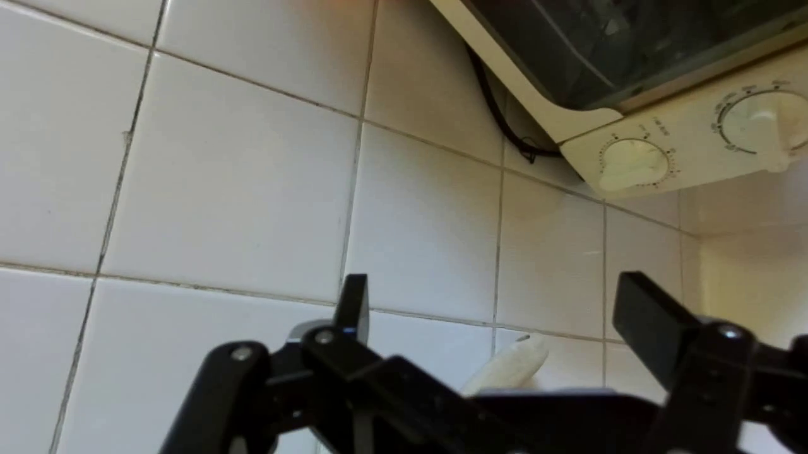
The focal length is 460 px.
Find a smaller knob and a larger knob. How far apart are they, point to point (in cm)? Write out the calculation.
Smaller knob: at (632, 163), depth ≈ 29.4 cm
Larger knob: at (764, 123), depth ≈ 22.7 cm
Offset across the image ≈ 3.4 cm
Depth offset = 29.4 − 22.7 = 6.7 cm
Straight-line distance = √(offset across the image² + depth offset²) = √(3.4² + 6.7²) = 7.5 cm
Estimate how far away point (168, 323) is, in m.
0.207
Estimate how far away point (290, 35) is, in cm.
25.6
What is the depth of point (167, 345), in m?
0.206
